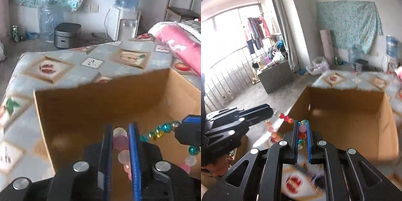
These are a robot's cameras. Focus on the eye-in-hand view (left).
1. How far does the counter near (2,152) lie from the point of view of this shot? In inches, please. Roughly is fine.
From the viewpoint of this photo, the counter near (2,152) is 13 in away.
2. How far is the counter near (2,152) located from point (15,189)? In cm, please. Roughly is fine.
The distance separating the counter near (2,152) and point (15,189) is roughly 32 cm.
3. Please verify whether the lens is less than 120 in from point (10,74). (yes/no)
yes
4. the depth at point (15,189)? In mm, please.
The estimated depth of point (15,189) from the camera is 69 mm.
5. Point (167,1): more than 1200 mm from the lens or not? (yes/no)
yes
